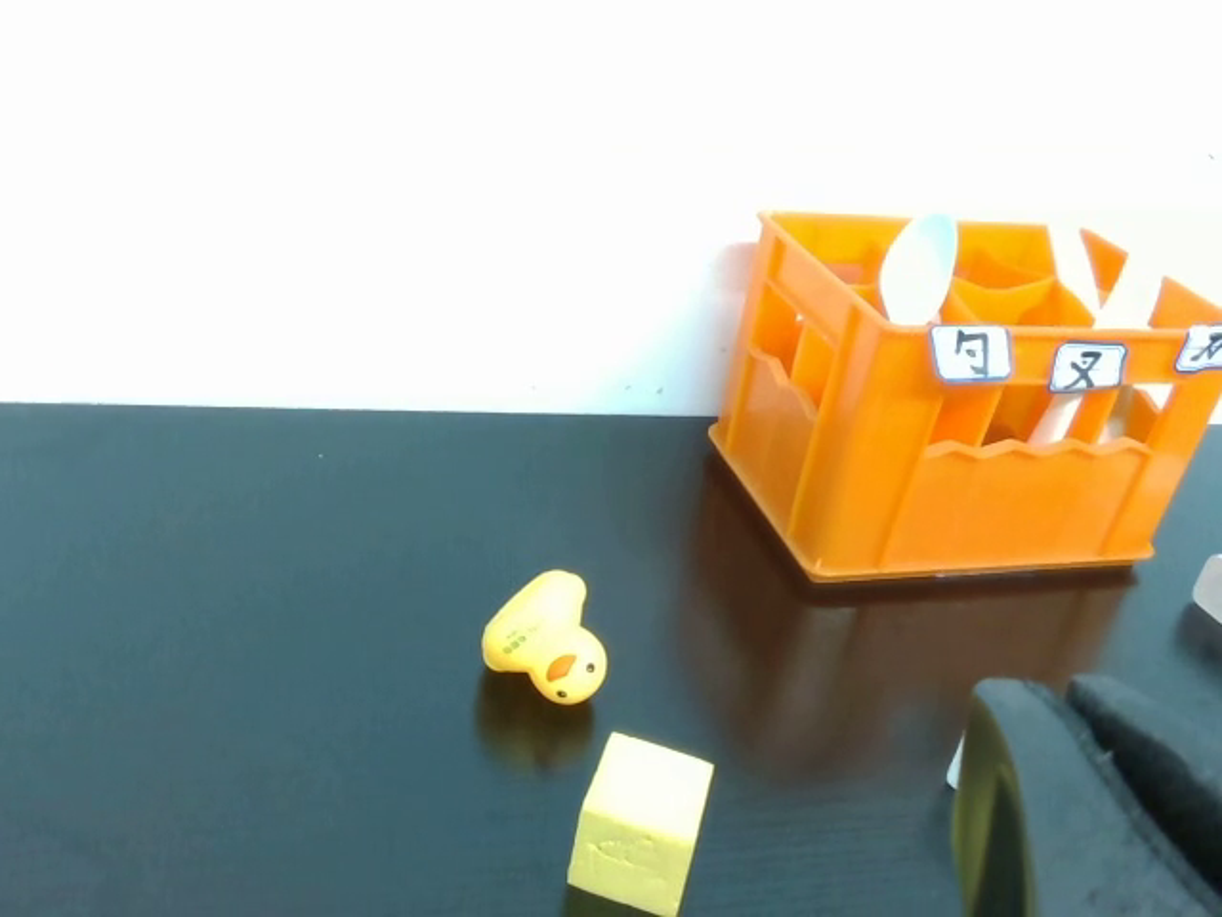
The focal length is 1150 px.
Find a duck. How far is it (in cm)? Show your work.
Pixel: (545, 640)
Endpoints: (524, 588), (559, 703)
Apparent size = √((559 − 524)² + (703 − 588)²) = 120 px
Physical size ≈ 4.7 cm
Depth = focal length × physical size / apparent size = 1150 × 4.7 / 120 = 45.0 cm
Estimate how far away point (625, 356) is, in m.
0.65
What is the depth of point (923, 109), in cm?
61.7
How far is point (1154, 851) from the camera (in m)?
0.08
